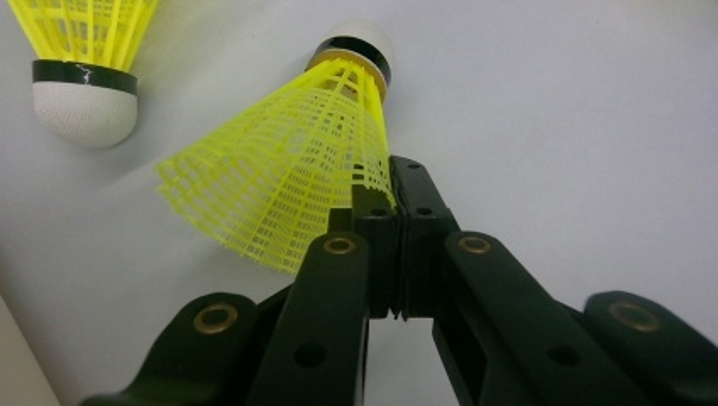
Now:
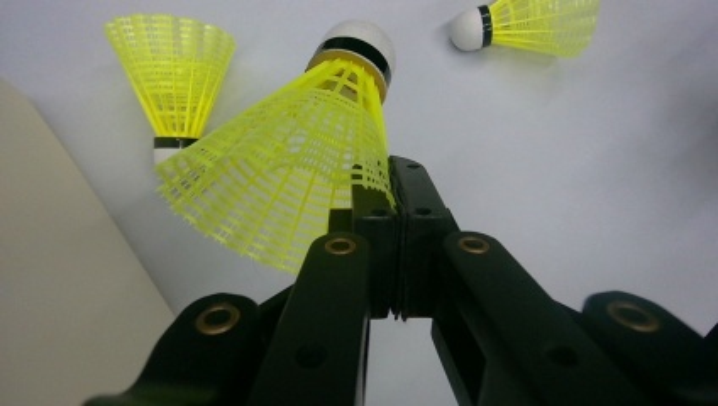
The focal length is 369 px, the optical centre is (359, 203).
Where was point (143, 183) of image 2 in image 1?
[35, 149]
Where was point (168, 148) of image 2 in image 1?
[61, 82]
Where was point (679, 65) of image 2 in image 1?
out of view
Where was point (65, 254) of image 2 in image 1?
out of view
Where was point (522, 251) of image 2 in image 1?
[671, 286]
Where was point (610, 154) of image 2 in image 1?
out of view
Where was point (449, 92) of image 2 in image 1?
[549, 20]
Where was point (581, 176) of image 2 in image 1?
out of view
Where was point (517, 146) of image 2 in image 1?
[660, 111]
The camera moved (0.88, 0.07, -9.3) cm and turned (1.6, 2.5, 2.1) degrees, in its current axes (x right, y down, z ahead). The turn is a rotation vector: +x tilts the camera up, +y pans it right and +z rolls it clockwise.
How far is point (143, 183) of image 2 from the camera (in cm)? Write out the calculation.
Match in image 1: (35, 149)
Lens distortion: small
With the camera's turn undone = (35, 149) rotated by (-1.6, -2.5, -2.1) degrees = (5, 170)
Shift in x = 5 - 143 = -138 px
Pixels from centre = 5 - 359 = -354 px
Depth = (focal length * move right - pixels from centre * move ahead) / shift = (369 * 0.88 - (-354) * (-9.3)) / (-138) = (324.72 - 3292.2) / (-138) = -2967.48 / (-138) = 21.5 cm
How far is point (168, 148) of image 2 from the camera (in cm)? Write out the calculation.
Match in image 1: (61, 82)
Lens distortion: small
With the camera's turn undone = (61, 82) rotated by (-1.6, -2.5, -2.1) degrees = (32, 101)
Shift in x = 32 - 168 = -136 px
Pixels from centre = 32 - 359 = -327 px
Depth = (focal length * move right - pixels from centre * move ahead) / shift = (369 * 0.88 - (-327) * (-9.3)) / (-136) = (324.72 - 3041.1) / (-136) = -2716.38 / (-136) = 20.0 cm
